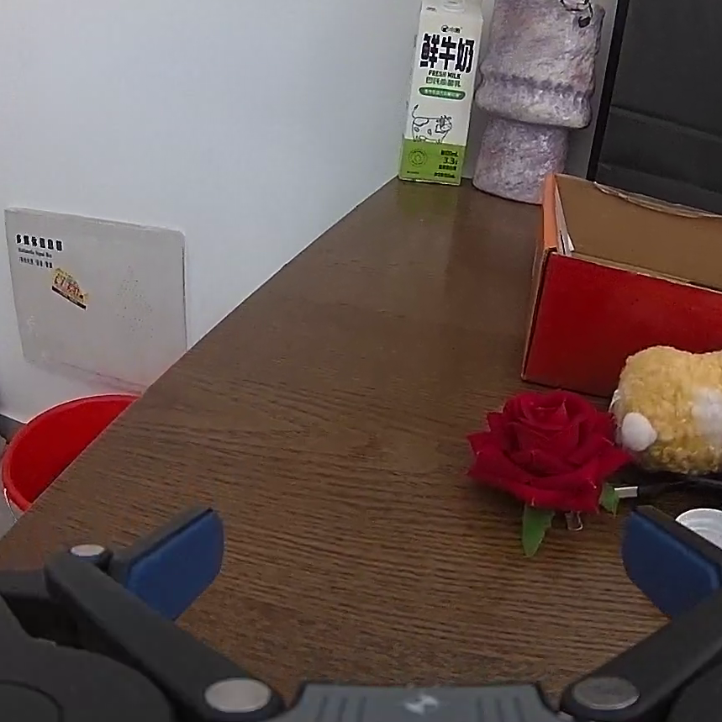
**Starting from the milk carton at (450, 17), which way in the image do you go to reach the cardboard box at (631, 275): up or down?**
down

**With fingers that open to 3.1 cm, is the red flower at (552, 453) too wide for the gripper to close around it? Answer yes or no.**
yes

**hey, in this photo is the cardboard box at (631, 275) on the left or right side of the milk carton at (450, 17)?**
right

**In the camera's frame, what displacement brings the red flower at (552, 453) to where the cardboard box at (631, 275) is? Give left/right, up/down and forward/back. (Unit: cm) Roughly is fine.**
right 5 cm, then up 7 cm, then forward 6 cm

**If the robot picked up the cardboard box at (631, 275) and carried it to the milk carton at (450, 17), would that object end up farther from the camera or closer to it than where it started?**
farther

